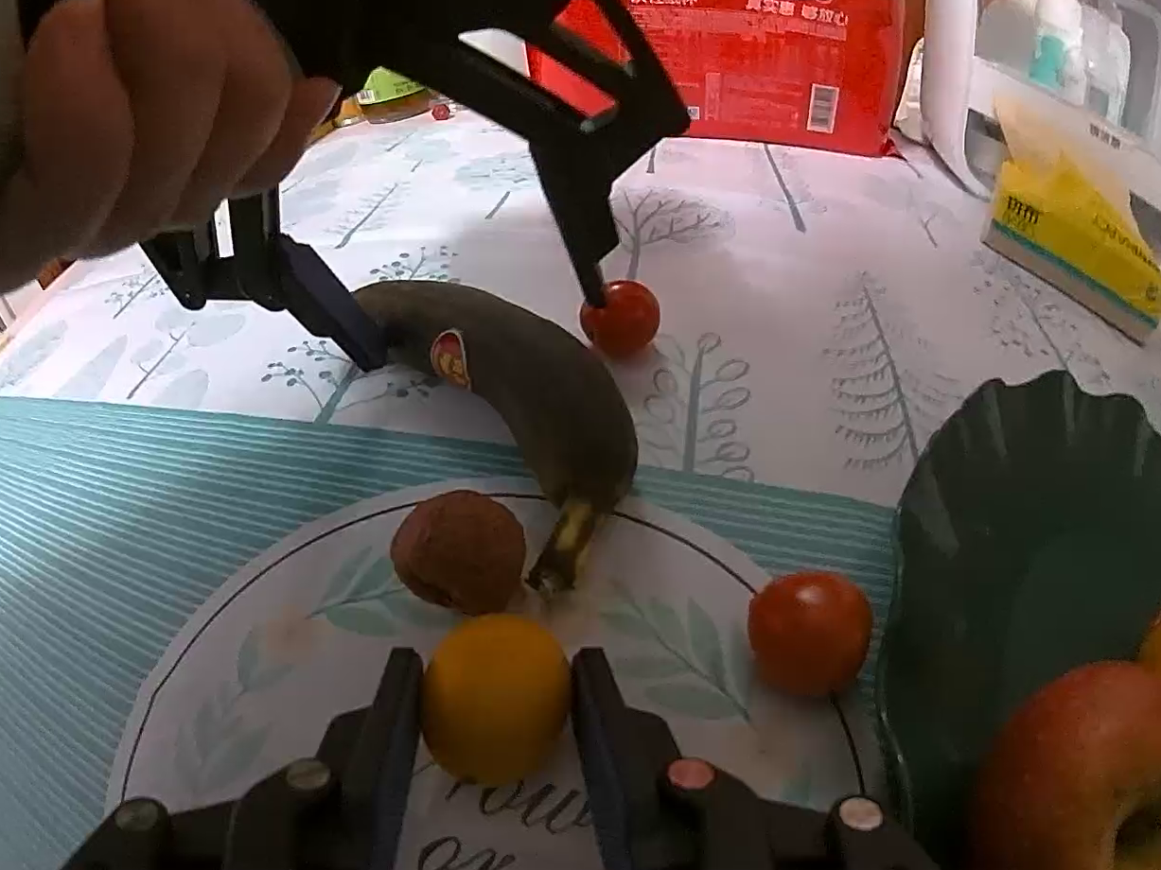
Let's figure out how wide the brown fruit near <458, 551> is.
3.1 centimetres.
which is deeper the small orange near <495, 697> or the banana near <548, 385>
The banana.
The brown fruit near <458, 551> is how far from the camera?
13.2 centimetres.
